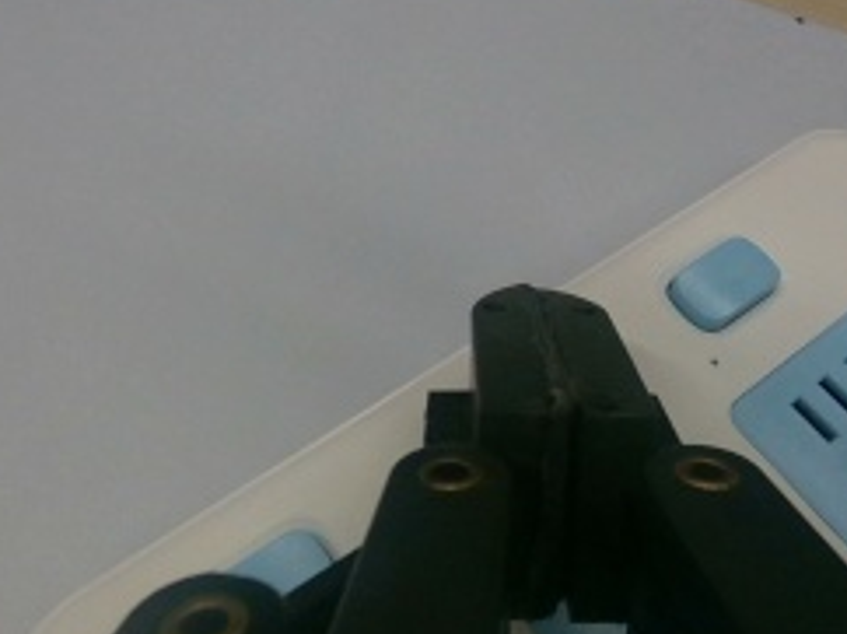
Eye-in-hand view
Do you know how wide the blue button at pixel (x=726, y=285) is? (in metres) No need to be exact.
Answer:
0.01m or so.
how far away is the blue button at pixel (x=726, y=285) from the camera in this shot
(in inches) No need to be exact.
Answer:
It's 5in away.
